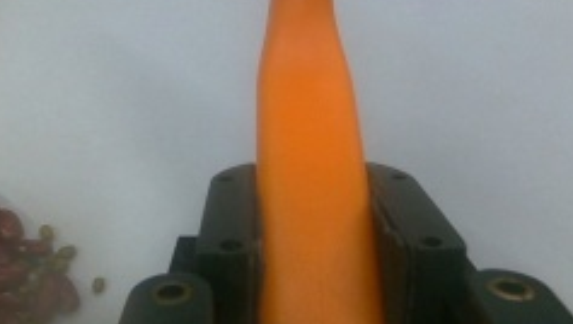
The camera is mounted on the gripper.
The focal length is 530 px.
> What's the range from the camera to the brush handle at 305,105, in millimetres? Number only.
109
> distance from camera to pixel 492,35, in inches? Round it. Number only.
10
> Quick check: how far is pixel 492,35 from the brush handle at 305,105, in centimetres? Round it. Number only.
18
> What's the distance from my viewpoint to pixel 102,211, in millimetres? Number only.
179
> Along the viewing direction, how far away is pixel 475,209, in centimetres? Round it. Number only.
19
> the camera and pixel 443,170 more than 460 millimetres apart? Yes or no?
No
